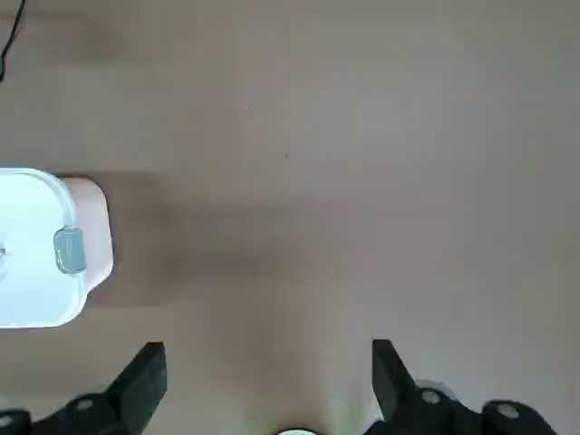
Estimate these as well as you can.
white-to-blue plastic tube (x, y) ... White-to-blue plastic tube not visible
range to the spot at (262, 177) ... 24.5 in
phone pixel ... No phone in this image
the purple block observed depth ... Not in this picture
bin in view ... 1
